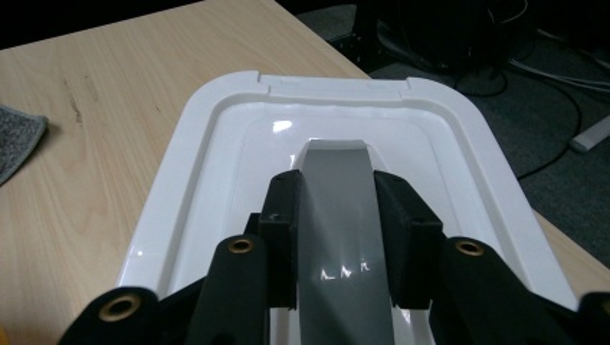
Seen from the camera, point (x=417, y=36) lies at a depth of 1.497 metres.
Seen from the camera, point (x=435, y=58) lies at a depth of 1.528 metres.
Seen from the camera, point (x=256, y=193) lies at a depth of 0.146 metres.
